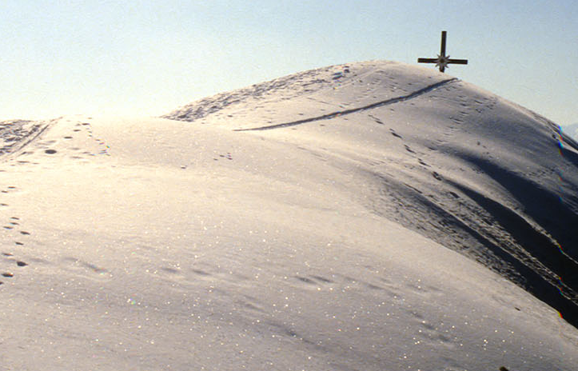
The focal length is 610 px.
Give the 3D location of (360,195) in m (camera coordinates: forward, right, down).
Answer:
(12.22, 1.32, 0.17)

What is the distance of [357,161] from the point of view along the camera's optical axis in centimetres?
1503

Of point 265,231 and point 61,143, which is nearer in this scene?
point 265,231

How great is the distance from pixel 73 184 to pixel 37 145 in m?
3.77

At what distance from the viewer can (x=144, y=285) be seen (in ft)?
18.9

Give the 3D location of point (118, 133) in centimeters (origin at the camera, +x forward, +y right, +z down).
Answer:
(1305, -377, -116)

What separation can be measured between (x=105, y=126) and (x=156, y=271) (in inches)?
330

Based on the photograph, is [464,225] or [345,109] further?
[345,109]

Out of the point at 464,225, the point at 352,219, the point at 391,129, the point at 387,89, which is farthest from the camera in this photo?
the point at 387,89

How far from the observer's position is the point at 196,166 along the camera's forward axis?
11.3 metres

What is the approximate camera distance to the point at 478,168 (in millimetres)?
19665

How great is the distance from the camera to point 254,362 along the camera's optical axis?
505 centimetres

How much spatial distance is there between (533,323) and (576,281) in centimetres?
881

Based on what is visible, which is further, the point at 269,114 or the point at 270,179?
the point at 269,114

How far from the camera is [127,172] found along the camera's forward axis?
1008cm

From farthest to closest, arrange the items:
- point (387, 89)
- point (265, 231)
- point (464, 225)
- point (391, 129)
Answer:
1. point (387, 89)
2. point (391, 129)
3. point (464, 225)
4. point (265, 231)

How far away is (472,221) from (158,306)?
10441 mm

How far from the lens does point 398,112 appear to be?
2313 cm

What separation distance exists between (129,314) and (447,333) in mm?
3299

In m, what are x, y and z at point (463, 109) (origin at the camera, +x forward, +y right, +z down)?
(25.07, 6.67, -3.01)

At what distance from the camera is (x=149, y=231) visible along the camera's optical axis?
715 cm

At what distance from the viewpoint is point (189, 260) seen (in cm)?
658

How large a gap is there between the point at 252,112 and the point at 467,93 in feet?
35.1
